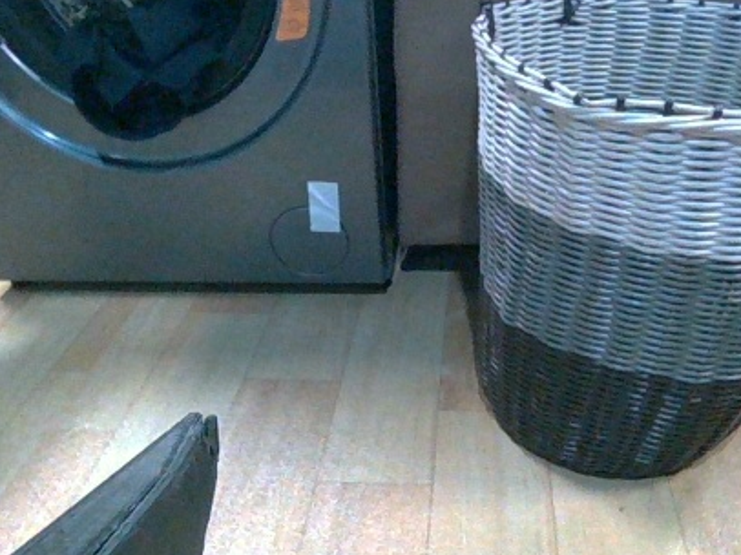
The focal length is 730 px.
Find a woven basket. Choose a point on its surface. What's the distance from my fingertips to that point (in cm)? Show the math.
Where the fingertips would meet: pixel (493, 425), depth ≈ 10.0 cm
Woven basket: pixel (694, 157), depth ≈ 56.4 cm
Forward = object depth - fingertip depth = 56.4 - 10.0 = 46.4 cm
Right of the fingertips ≈ 19.2 cm
Down from the fingertips ≈ -10.4 cm
Straight-line distance = √(forward² + right² + down²) = √(46.4² + 19.2² + (-10.4)²) = 51.3 cm
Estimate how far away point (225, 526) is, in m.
0.744
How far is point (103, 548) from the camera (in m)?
0.075
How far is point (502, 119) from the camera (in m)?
0.677
